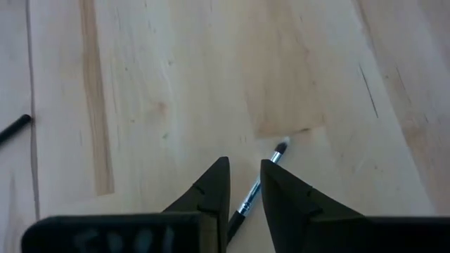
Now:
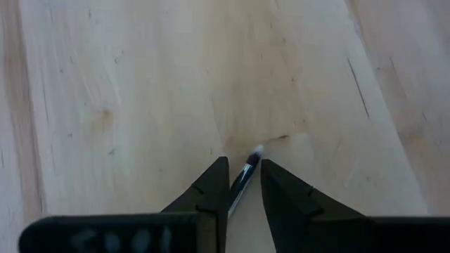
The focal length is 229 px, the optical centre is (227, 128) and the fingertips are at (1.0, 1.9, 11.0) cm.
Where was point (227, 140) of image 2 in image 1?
[258, 132]
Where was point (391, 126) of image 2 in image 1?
[397, 125]
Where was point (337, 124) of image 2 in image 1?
[351, 122]
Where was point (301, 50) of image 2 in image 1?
[321, 58]
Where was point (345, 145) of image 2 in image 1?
[357, 138]
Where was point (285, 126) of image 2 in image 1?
[307, 121]
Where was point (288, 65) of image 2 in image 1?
[310, 70]
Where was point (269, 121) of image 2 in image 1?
[294, 117]
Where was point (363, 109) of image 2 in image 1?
[373, 110]
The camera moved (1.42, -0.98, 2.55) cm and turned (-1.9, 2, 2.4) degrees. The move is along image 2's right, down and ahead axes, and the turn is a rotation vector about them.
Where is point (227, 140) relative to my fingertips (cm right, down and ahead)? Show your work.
Match in image 1: (258, 132)
Lens distortion: small
Corrected for the turn = (258, 132) rotated by (1.9, -2, -2.4) degrees = (250, 123)
Disparity in x = 250 - 227 = 23 px
Pixels from centre = 250 - 227 = 23 px
Depth = (focal length · move right - pixels from centre · move ahead) / disparity = (229 · 1.42 - 23 · 2.55) / 23 = (325.18 - 58.65) / 23 = 266.53 / 23 = 11.6 cm
Right of the camera = (x - centre x) · depth / focal length = (227 - 227) · 11.6 / 229 = 0.0 cm
Down from the camera = (y - centre y) · depth / focal length = (140 - 128) · 11.6 / 229 = 0.6 cm
Offset = (right, down, depth) - fingertips = (0.0, 0.6, 11.6) - (1.0, 1.9, 11.0) = (-1.0, -1.3, 0.6) cm
If I closed now, would that point be between the fingertips? maybe
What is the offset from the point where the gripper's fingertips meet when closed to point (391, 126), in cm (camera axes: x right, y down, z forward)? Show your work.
Match in image 1: (397, 125)
Lens distortion: small
Corrected for the turn = (397, 125) rotated by (1.9, -2, -2.4) degrees = (385, 111)
Disparity in y = 111 - 126 = -15 px
Pixels from centre = 111 - 128 = -17 px
Depth = (focal length · move down - pixels from centre · move ahead) / disparity = (229 · (-0.98) - (-17) · 2.55) / (-15) = (-224.42 - (-43.35)) / (-15) = -181.07 / (-15) = 12.1 cm
Right of the camera ≈ 8.9 cm
Down from the camera ≈ -0.1 cm
Offset = (right, down, depth) - fingertips = (8.9, -0.1, 12.1) - (1.0, 1.9, 11.0) = (7.9, -2.0, 1.1) cm
If I closed now, would that point be between the fingertips? no
